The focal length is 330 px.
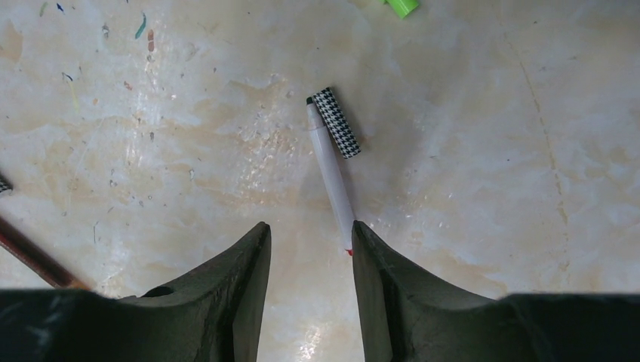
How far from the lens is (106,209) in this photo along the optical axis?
198 millimetres

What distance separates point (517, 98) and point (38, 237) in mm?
293

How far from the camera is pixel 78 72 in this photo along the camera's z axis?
0.175 metres

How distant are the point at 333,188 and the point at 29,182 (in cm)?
18.9

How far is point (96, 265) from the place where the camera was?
0.212m

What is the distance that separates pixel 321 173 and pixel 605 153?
0.450 ft

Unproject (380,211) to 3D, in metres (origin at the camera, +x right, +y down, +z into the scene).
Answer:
(0.032, 0.015, 0.177)

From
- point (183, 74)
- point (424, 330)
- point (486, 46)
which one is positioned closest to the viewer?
point (424, 330)

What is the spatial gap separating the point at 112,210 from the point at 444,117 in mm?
198

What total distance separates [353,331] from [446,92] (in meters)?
0.149

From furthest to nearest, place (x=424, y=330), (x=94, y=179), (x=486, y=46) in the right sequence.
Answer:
(x=94, y=179) > (x=486, y=46) > (x=424, y=330)

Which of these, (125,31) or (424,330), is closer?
(424,330)

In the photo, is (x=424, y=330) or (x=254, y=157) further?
(x=254, y=157)

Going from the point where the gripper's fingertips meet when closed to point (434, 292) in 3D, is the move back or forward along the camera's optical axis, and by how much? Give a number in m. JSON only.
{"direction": "back", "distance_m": 0.077}

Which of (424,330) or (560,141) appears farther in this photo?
(560,141)

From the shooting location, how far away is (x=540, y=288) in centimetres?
17.9

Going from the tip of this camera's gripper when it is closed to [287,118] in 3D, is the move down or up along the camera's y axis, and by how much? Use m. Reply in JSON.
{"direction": "up", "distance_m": 0.054}

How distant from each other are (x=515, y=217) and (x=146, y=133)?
0.204m

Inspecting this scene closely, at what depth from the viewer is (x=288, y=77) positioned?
0.532ft

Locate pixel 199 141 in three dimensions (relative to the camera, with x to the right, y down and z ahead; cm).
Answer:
(-6.6, -2.3, 17.8)

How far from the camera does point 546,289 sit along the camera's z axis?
178mm

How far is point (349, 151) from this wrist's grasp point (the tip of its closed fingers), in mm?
43

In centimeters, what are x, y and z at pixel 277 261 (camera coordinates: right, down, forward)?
(-2.5, 4.6, 19.4)

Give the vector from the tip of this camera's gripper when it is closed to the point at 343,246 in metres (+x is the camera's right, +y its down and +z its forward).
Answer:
(0.017, 0.016, 0.036)

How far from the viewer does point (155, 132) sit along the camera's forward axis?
7.06 inches

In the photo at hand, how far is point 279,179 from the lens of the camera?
178mm

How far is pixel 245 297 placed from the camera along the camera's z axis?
0.297 feet
